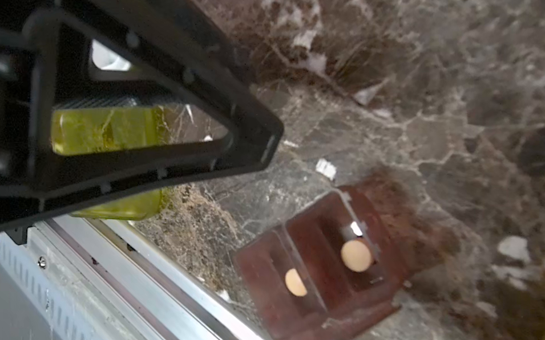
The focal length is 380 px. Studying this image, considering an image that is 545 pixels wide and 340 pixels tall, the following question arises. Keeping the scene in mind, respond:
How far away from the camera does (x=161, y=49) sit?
0.292ft

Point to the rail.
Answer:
(215, 322)

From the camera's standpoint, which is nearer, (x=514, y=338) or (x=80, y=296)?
(x=514, y=338)

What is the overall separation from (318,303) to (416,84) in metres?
0.08

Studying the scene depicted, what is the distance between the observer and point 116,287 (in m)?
0.24

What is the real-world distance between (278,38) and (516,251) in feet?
0.36

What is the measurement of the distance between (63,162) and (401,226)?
0.370 ft

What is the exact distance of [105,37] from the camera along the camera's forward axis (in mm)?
80

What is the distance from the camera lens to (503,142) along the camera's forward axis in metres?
0.13

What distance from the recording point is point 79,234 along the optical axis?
0.26 m

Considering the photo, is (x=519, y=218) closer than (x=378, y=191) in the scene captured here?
Yes

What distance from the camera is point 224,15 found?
0.17m

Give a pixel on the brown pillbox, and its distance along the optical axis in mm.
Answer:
[327, 262], 137 mm

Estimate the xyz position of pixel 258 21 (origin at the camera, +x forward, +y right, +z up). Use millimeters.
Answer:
(166, -7, 56)

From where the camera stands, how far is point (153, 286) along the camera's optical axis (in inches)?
8.59

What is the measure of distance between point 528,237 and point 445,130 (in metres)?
0.04

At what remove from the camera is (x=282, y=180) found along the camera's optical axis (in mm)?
166

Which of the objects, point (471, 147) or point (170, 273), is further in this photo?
point (170, 273)

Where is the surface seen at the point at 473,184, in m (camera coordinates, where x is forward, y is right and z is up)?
(0.130, 0.062, -0.005)
